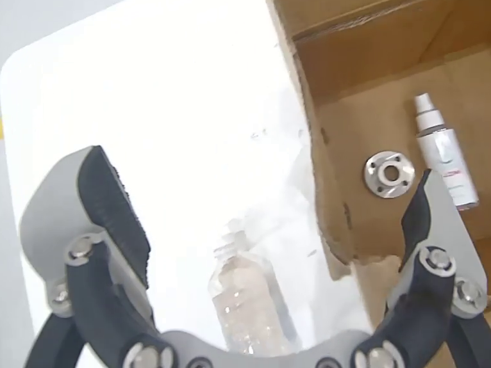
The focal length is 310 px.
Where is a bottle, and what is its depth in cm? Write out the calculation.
Position in the image: (436, 141)
Endpoints: (420, 94), (463, 209)
Span in the image = sqrt((463 - 420)**2 + (209 - 94)**2) = 123 px
Physical span ~ 14.2 cm
Depth = focal length * physical span / span in the image = 310 * 14.2 / 123 = 35.8 cm
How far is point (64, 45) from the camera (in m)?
0.505
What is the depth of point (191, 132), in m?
0.432
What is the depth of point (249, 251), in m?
0.391
